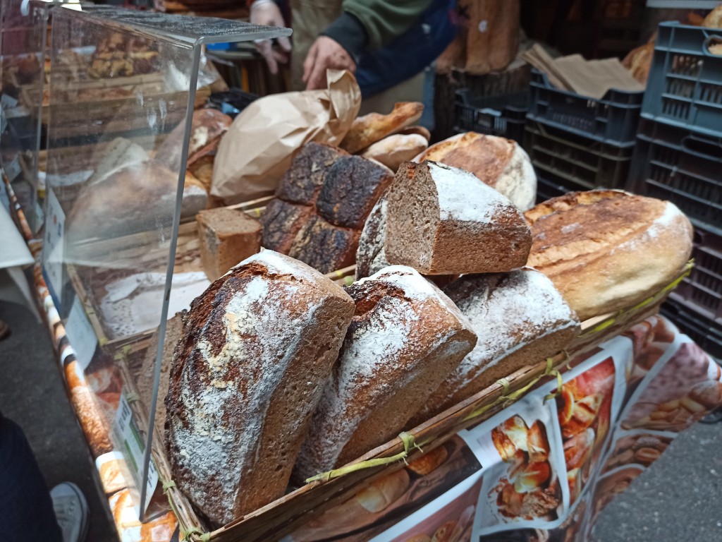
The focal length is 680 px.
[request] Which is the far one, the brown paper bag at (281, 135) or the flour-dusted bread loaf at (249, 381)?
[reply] the brown paper bag
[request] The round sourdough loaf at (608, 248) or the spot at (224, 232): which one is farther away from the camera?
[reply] the spot at (224, 232)
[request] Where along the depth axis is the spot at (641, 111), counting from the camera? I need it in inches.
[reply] 47.9 in
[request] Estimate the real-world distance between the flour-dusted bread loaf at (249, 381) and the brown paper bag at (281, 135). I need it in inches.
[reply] 25.3 in
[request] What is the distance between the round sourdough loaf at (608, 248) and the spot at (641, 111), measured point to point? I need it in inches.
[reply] 19.0 in
